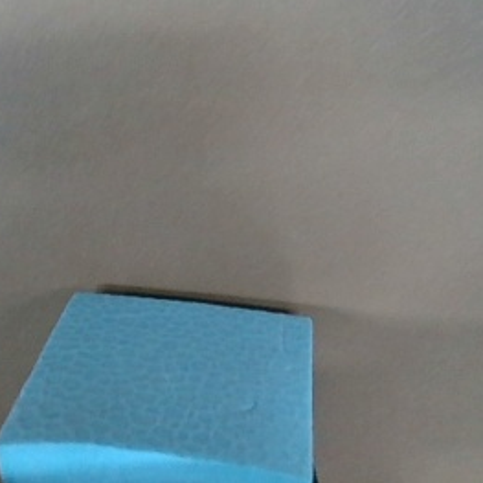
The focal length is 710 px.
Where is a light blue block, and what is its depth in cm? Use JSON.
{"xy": [157, 439], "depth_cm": 12.4}
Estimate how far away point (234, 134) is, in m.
0.169
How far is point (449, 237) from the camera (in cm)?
17.2
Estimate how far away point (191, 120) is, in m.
0.169
